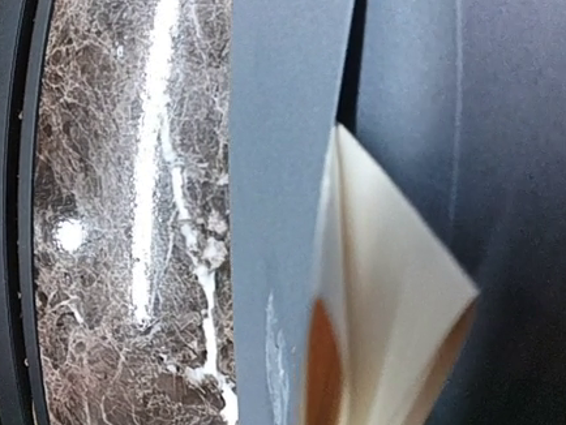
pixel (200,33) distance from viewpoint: 188 mm
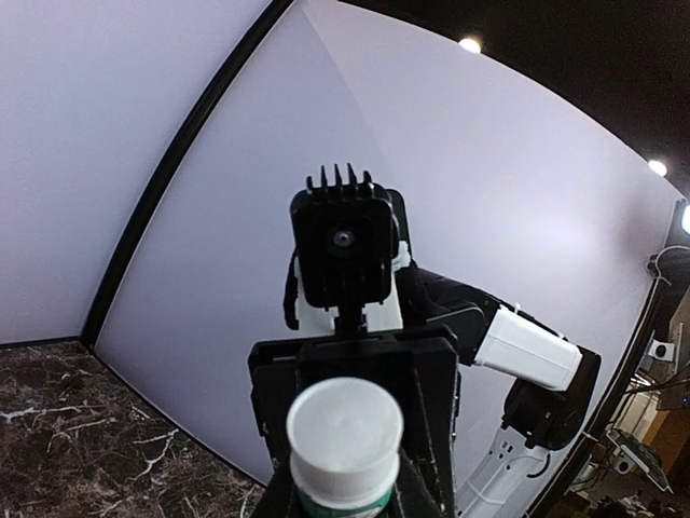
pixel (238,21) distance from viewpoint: 665 mm
